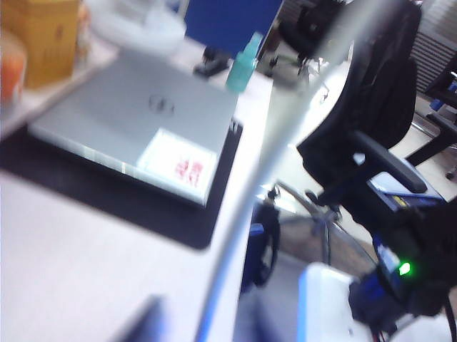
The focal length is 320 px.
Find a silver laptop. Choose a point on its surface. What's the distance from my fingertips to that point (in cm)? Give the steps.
Where the fingertips would meet: pixel (202, 301), depth ≈ 9.5 cm
Silver laptop: pixel (146, 120), depth ≈ 47.7 cm
Forward = object depth - fingertip depth = 47.7 - 9.5 = 38.2 cm
Right of the fingertips ≈ -12.0 cm
Down from the fingertips ≈ -11.3 cm
Total distance = √(forward² + right² + down²) = √(38.2² + (-12.0)² + (-11.3)²) = 41.6 cm
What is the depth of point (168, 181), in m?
0.41
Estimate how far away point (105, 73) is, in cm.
52.6
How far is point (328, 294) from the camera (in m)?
0.40
